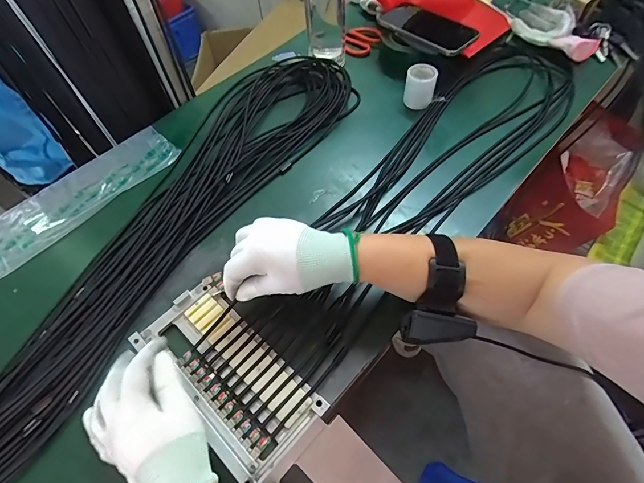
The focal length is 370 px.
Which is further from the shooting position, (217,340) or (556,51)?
(556,51)

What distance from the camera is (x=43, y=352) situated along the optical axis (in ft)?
1.294

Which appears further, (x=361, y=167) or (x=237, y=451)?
(x=361, y=167)

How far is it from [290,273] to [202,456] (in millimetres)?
165

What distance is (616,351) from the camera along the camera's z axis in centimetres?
27.7

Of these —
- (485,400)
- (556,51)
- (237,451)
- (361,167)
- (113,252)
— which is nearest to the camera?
(237,451)

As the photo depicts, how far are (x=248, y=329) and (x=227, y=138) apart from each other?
0.300 m

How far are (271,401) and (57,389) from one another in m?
0.220

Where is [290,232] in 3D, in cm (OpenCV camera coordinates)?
(-3.1, -0.9, 36.9)

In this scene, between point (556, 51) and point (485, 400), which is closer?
point (485, 400)

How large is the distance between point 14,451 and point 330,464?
296 mm

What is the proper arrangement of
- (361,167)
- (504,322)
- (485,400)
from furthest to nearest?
(361,167) → (485,400) → (504,322)

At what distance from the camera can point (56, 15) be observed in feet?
1.683

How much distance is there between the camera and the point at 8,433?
352 mm

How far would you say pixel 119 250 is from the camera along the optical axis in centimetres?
46.8

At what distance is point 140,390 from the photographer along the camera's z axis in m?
0.318

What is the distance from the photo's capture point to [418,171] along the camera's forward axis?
0.550 m

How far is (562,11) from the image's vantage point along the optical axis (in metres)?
0.641

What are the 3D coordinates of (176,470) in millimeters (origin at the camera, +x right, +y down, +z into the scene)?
(-112, 178, 286)

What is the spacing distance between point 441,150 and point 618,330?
37.5cm

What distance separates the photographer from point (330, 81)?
624mm

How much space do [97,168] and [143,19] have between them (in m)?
0.222

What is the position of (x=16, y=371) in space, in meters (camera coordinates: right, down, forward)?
(-0.318, 0.135, 0.383)
